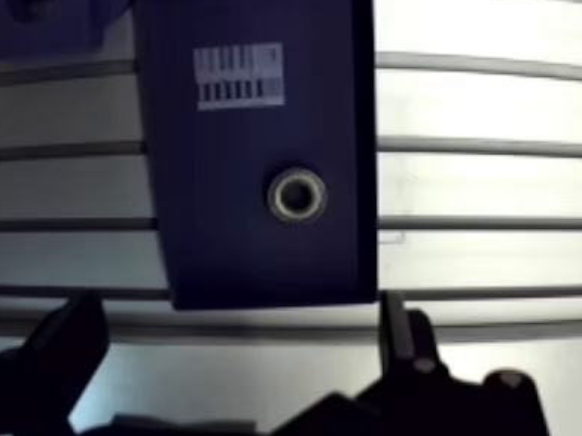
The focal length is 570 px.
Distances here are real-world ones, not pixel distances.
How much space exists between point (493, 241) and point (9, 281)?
33.7cm

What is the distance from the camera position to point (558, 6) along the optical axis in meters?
0.299

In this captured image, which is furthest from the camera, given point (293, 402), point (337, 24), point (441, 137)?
point (293, 402)

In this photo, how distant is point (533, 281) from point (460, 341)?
0.211 feet

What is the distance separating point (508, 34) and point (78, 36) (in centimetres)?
24.8

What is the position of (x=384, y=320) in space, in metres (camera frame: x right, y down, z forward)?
(0.025, 0.027, 0.150)

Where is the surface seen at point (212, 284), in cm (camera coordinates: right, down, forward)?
(-5.0, 4.2, 36.1)

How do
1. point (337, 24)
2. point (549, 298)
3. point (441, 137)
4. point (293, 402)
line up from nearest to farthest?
point (337, 24), point (441, 137), point (549, 298), point (293, 402)

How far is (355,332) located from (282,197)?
110 mm

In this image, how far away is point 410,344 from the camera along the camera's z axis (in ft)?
0.440

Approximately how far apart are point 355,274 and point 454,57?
5.77 inches

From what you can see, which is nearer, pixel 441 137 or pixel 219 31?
pixel 219 31

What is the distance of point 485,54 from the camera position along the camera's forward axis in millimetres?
312

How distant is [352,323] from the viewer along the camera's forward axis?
1.235ft

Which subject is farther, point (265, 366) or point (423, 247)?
point (265, 366)

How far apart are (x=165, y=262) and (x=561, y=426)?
31.9cm

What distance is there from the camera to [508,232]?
1.145 ft

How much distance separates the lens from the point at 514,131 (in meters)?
0.327

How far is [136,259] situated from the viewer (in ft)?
1.202

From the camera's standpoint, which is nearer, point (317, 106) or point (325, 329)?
point (317, 106)

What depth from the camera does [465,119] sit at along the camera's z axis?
0.326 m

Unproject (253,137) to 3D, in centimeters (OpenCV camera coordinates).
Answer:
(-2.2, -4.7, 33.0)

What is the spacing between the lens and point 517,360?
1.206ft
